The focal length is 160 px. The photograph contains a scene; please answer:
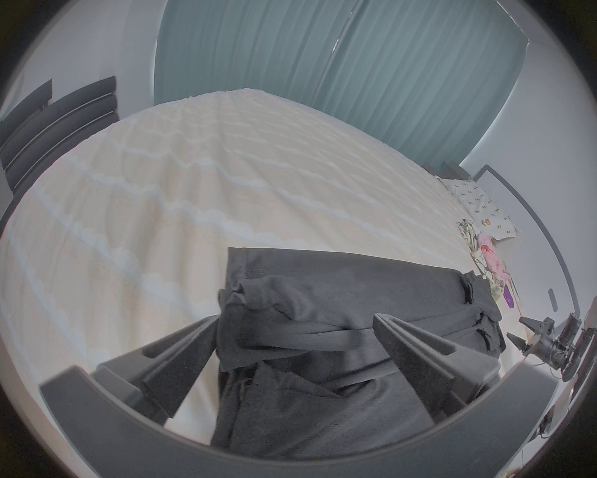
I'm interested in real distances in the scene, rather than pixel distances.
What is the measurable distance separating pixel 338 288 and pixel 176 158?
24.8cm

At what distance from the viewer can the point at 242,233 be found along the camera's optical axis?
14.1cm

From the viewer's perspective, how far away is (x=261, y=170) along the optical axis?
0.215m

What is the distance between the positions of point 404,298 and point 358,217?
0.407 ft

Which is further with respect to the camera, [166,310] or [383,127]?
[383,127]

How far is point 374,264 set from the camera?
0.171 meters

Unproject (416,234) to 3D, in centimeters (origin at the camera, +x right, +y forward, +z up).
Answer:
(23.2, 27.2, 0.9)

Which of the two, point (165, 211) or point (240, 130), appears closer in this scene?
point (165, 211)

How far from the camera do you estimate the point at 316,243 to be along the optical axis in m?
0.167

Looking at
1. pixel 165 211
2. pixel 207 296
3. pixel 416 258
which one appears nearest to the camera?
pixel 207 296

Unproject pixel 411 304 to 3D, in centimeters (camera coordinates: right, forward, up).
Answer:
(13.2, 15.6, -7.6)

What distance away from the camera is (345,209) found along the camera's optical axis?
0.740 feet

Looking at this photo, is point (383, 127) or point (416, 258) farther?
point (383, 127)

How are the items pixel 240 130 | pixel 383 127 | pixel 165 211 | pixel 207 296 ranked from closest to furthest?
pixel 207 296 < pixel 165 211 < pixel 240 130 < pixel 383 127

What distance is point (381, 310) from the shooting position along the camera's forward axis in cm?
13.9

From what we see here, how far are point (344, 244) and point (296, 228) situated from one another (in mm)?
59

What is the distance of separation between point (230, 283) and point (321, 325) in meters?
0.074

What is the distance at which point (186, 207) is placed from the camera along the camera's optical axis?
0.436 ft

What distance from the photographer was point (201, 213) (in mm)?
135

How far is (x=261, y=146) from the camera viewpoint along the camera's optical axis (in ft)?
0.865

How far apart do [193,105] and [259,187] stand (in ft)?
1.344

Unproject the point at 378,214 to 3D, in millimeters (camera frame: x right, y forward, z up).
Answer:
(138, 257, 42)

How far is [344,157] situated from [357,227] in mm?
257
